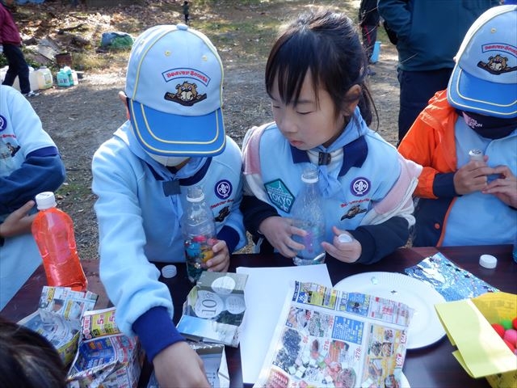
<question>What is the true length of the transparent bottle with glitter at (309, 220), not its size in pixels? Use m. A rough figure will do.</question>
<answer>about 0.2m</answer>
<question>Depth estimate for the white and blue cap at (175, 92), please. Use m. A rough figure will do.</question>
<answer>about 1.2m</answer>
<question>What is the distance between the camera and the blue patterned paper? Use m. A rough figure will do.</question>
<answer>about 1.2m</answer>
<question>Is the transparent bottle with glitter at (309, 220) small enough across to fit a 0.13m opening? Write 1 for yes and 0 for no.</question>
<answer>1</answer>
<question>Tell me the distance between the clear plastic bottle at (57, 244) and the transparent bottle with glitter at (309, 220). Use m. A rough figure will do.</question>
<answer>about 0.5m</answer>
